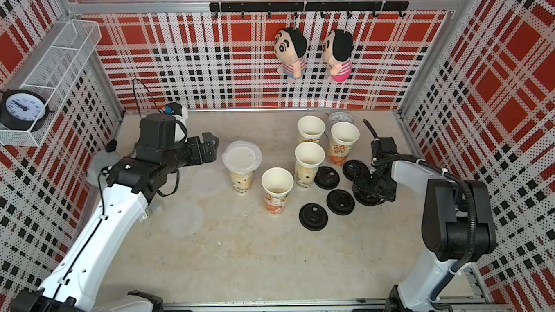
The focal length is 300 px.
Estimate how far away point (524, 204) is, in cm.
72.9
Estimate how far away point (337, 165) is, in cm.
103.0
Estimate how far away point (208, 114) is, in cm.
128.4
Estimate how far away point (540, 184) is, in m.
0.69
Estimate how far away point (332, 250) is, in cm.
87.8
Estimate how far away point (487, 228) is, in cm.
50.3
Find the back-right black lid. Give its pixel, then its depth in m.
(353, 170), 1.029 m
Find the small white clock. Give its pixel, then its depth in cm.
(336, 117), 115.5 cm
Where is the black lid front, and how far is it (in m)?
(314, 217), 0.924 m
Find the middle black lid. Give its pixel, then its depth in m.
(340, 202), 0.954 m
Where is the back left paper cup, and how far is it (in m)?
(310, 127), 0.990 m
